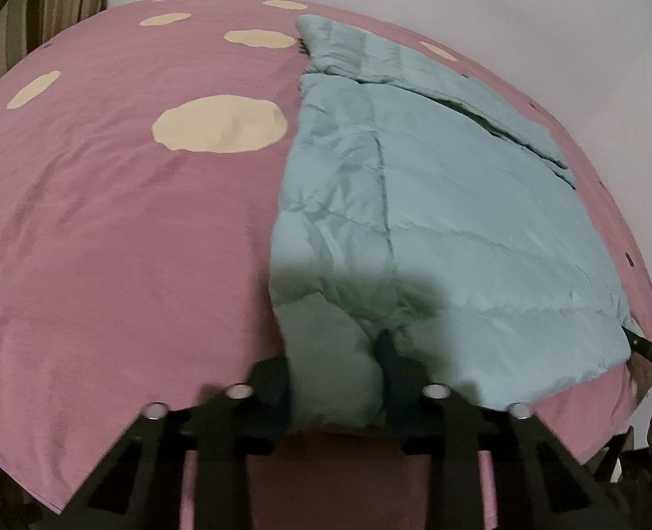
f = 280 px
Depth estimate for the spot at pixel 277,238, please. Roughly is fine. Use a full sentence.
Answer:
In this image, the depth of the spot at pixel 277,238 is roughly 13 cm.
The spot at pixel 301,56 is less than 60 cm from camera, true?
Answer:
Yes
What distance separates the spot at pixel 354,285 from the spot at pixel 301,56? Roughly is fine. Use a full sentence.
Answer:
The spot at pixel 301,56 lies at a distance from the spot at pixel 354,285 of about 34 cm.
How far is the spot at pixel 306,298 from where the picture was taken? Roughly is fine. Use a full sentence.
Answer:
From the viewpoint of this photo, the spot at pixel 306,298 is 12 cm away.
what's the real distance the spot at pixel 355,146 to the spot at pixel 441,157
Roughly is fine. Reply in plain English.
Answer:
Straight-line distance, the spot at pixel 355,146 to the spot at pixel 441,157: 8 cm.
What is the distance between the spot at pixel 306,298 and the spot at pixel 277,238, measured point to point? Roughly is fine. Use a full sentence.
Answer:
The actual distance between the spot at pixel 306,298 and the spot at pixel 277,238 is close to 3 cm.
